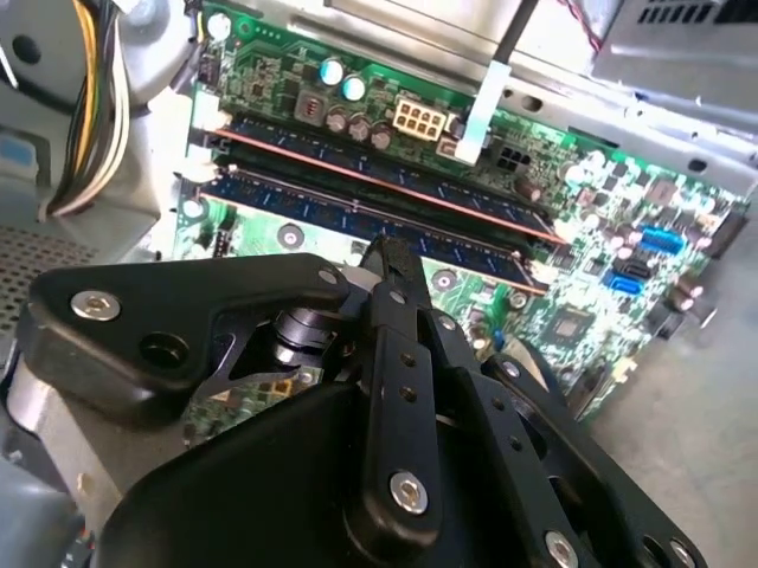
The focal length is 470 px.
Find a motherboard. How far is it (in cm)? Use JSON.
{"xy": [566, 245], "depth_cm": 19.6}
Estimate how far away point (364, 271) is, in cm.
13.4
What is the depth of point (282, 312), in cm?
10.5
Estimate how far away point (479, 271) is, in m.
0.184
